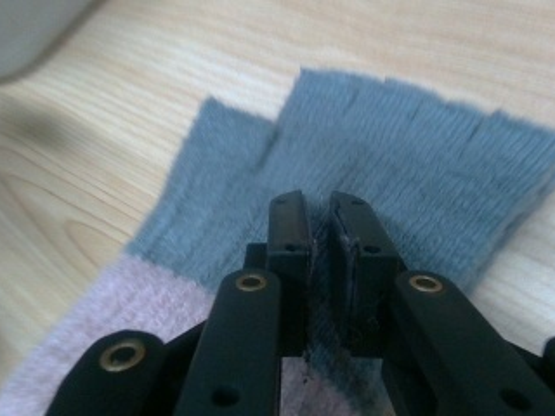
(1) quick q: the top mitt at (398,165) under 0.2 meters from the cam?
Solution: yep
(2) Taking depth into account, what's the distance between the spot at (313,37) and the top mitt at (398,165)?
Solution: around 0.094 meters
(3) Could you check which is nearer to the camera, the spot at (11,389) or the spot at (59,149)?
Solution: the spot at (11,389)
(4) Am I right that the spot at (78,231) is closer to the camera than the spot at (280,288), or not?
Solution: nope
(5) How far away does the spot at (313,37) sit from the point where this was shot?
Solution: around 0.181 meters
(6) is the spot at (314,337) further away than 0.2 meters from cam
Solution: nope
